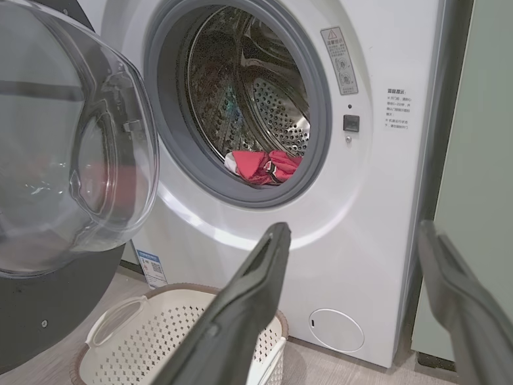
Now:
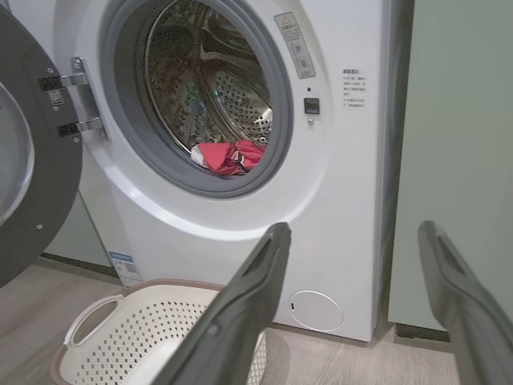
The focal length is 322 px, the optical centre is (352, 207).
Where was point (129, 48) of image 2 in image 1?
[173, 53]
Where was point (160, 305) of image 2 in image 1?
[182, 309]
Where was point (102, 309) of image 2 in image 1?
[126, 310]
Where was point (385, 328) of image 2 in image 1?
[406, 355]
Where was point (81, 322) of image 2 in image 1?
[105, 321]
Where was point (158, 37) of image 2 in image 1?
[202, 43]
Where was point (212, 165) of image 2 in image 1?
[244, 173]
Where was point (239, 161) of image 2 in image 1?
[271, 172]
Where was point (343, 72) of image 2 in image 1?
[387, 91]
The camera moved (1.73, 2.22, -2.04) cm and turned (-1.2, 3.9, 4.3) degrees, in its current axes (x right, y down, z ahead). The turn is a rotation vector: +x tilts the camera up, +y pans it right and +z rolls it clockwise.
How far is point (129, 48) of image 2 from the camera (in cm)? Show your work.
In image 1: (173, 53)
Lens distortion: too large to triangulate
Estimated depth ~ 53.0 cm
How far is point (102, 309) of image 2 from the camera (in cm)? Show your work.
In image 1: (126, 310)
Lens distortion: too large to triangulate
Estimated depth ~ 57.2 cm
